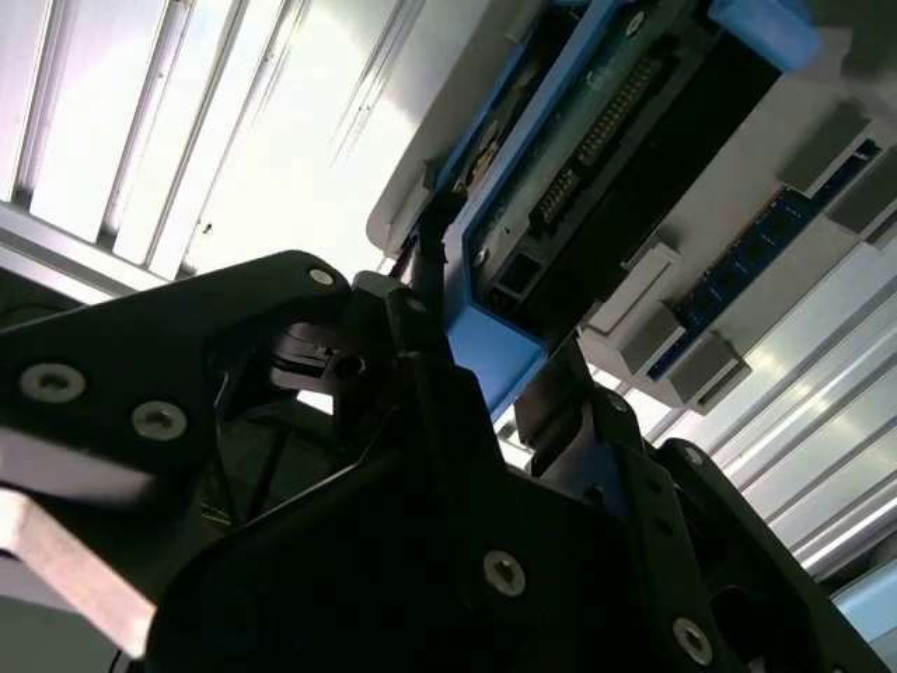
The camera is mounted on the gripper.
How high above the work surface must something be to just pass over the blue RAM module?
Its top is 3.1 cm up.
